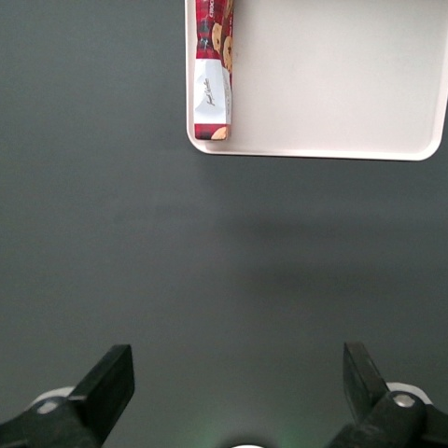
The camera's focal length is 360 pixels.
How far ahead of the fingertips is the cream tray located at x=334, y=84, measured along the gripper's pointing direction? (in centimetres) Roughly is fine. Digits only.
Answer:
38
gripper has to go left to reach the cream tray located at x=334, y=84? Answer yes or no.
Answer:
No
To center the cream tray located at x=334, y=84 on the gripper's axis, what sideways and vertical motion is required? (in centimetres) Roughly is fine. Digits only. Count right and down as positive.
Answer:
(12, -20)
